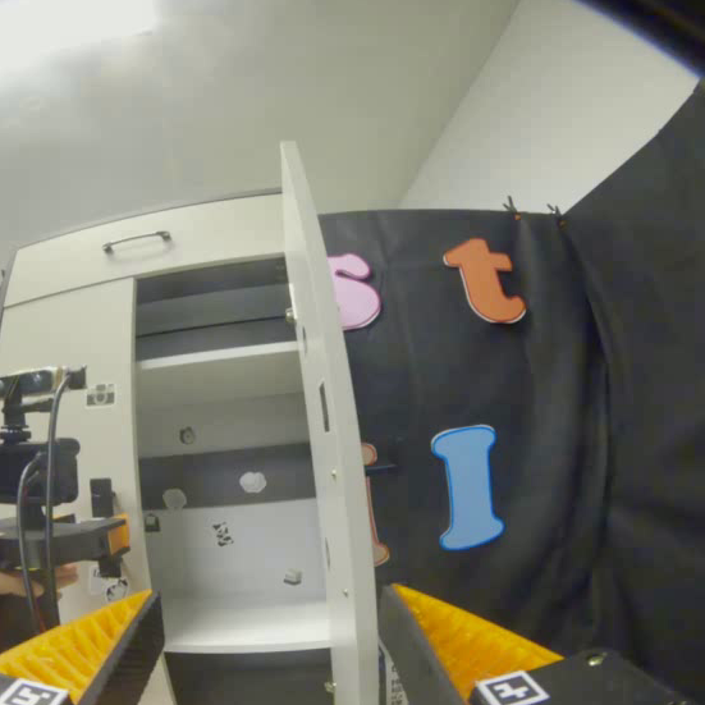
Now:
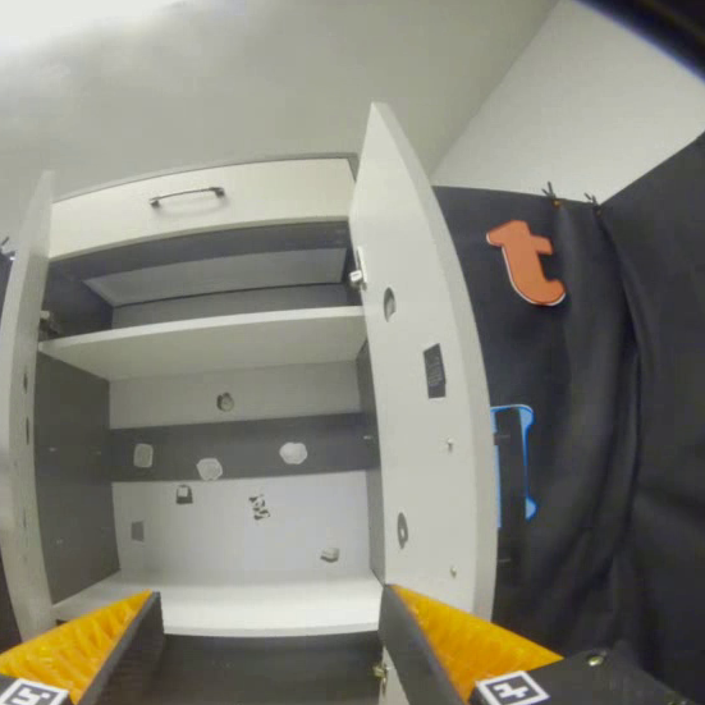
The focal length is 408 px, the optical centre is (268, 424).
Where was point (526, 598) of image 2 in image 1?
[502, 612]
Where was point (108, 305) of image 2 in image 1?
hidden
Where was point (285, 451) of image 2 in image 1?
[245, 480]
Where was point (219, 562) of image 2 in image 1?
[186, 586]
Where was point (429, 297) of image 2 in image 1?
[317, 335]
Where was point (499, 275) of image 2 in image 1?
[457, 297]
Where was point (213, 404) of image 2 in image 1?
[176, 438]
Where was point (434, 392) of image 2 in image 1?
[326, 425]
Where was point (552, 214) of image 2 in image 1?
[513, 229]
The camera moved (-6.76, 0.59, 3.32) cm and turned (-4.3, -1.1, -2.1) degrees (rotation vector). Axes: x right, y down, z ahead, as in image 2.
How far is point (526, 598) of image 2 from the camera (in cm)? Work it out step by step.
Match in image 1: (502, 612)
Lens distortion: too large to triangulate
Depth: about 75.4 cm
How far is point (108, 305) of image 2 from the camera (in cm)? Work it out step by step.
Match in image 1: hidden, so can't triangulate
Depth: about 81.2 cm
